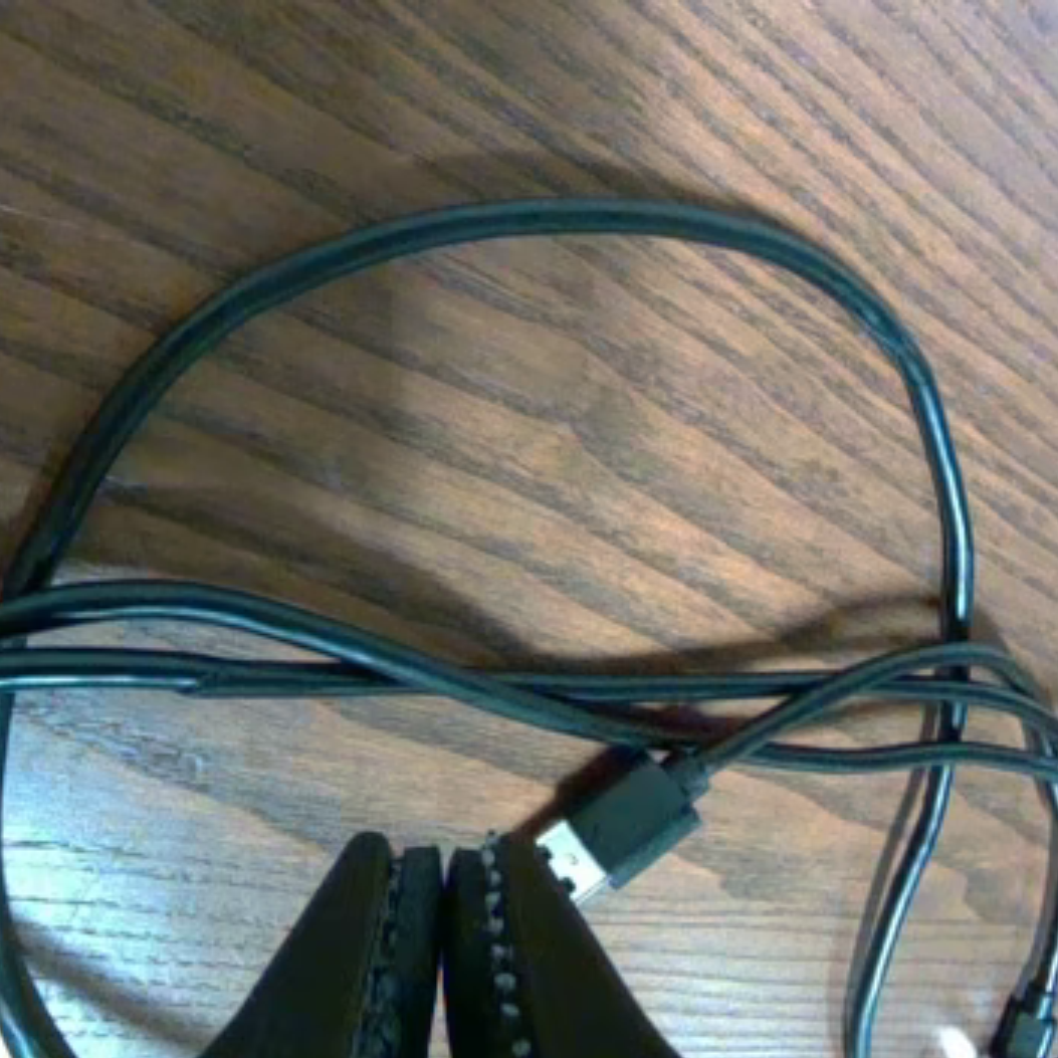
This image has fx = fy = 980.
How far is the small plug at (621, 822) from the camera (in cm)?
15.6
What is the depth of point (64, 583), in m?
0.112
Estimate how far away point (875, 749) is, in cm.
19.0
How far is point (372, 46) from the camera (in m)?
0.114
